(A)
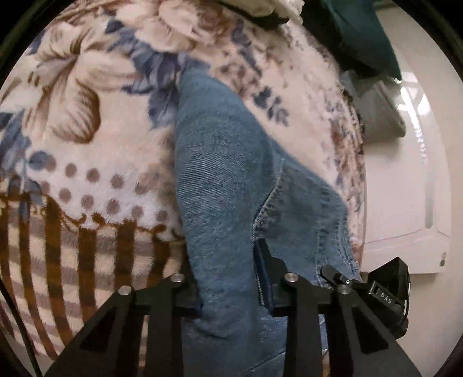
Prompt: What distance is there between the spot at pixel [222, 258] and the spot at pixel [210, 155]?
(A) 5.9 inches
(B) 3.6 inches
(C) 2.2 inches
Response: (C)

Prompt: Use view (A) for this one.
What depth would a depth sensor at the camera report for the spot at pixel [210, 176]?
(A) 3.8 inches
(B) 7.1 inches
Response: (A)

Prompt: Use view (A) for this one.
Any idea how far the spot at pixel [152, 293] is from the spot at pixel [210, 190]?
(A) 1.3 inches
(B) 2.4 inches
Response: (B)

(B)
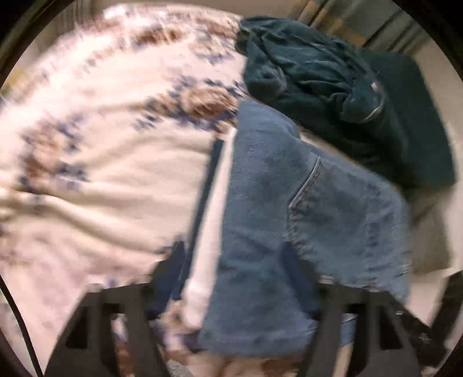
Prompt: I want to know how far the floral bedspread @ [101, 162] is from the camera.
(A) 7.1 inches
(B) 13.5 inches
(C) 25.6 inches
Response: (A)

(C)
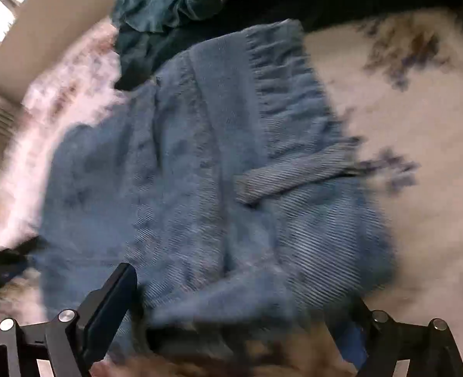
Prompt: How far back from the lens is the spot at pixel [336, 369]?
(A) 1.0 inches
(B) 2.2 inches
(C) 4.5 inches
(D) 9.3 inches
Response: (C)

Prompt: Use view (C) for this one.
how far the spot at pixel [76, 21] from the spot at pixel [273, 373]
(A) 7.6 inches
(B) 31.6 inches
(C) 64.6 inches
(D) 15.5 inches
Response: (C)

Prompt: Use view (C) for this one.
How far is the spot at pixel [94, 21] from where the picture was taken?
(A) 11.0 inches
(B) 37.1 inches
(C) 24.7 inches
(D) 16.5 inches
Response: (B)

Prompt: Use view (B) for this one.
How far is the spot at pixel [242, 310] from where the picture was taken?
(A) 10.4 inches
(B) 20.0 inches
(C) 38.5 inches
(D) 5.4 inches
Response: (D)

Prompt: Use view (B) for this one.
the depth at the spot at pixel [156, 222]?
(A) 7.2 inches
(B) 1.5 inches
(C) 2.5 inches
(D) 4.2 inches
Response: (A)

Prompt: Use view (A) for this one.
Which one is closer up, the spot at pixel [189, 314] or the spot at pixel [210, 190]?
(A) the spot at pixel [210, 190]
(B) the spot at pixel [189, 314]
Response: (B)

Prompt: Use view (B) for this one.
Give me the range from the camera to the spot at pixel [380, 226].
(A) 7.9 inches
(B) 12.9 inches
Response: (A)

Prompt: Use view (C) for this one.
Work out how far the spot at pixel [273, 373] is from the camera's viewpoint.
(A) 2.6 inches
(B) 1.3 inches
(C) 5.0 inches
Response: (C)

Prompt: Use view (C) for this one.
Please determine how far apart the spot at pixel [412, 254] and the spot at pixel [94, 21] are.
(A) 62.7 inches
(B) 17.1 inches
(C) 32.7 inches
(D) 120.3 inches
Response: (A)

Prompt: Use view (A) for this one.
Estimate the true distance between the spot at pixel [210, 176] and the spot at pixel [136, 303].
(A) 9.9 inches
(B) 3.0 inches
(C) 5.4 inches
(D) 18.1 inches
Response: (B)

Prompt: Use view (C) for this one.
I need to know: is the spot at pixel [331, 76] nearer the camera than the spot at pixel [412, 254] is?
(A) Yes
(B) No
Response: (B)

